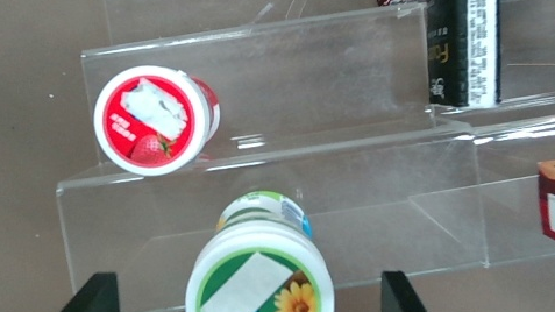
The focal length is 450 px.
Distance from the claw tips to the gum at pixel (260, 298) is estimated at 11 millimetres.
